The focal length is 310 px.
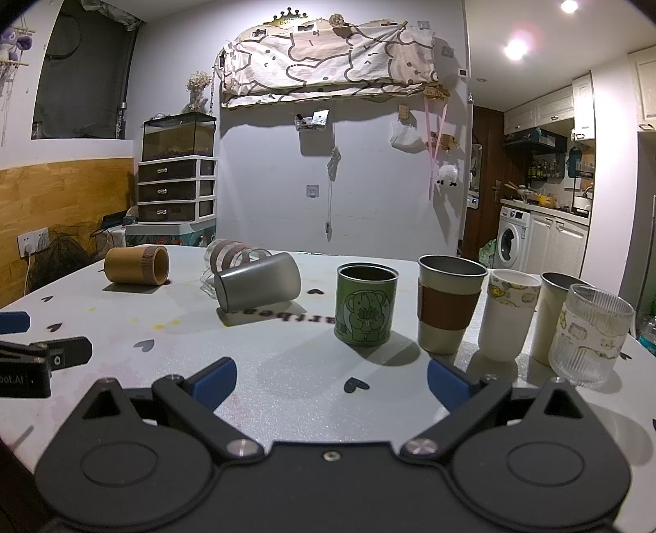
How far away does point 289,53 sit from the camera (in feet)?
3.405

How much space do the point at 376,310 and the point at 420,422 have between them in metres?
0.139

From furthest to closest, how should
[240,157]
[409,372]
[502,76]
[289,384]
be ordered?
[502,76]
[240,157]
[409,372]
[289,384]

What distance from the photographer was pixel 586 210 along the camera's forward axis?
148.8cm

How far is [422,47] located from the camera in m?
0.941

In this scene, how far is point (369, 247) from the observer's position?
1.313 metres

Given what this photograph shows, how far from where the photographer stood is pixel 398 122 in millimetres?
1119

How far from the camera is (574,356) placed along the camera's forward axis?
191 mm

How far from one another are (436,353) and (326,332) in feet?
0.452

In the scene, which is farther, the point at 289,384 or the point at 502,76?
the point at 502,76

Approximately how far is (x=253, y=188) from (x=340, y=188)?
39.2cm

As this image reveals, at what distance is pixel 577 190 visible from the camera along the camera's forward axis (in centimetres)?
193.2

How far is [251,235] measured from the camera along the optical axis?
1.355 m

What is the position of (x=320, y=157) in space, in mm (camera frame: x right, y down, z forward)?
(-61, -539, 1212)

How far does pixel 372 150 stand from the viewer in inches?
46.33

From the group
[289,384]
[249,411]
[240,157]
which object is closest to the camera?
[249,411]

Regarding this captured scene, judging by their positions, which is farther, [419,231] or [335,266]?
[419,231]

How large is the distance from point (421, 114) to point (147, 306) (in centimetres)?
119.7

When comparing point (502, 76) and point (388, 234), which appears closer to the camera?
point (388, 234)

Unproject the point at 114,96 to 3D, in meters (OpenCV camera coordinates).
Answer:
(-1.177, -1.004, 1.070)

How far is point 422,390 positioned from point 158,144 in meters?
1.403

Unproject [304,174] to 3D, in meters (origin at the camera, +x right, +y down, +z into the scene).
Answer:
(-0.131, -0.474, 1.245)

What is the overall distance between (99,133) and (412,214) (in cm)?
159.3
